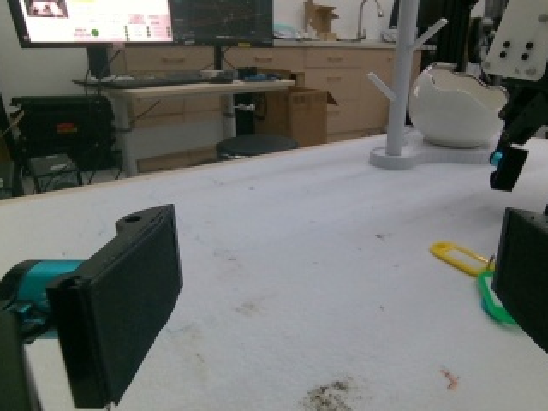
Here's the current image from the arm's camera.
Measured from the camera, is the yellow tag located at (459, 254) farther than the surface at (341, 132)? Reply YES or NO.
NO.
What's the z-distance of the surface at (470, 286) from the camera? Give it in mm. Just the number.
228
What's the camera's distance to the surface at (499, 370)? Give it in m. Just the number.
0.165
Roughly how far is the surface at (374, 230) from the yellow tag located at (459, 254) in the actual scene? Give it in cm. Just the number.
7.0
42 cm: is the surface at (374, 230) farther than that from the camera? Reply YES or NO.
NO.
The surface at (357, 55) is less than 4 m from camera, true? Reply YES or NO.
YES.
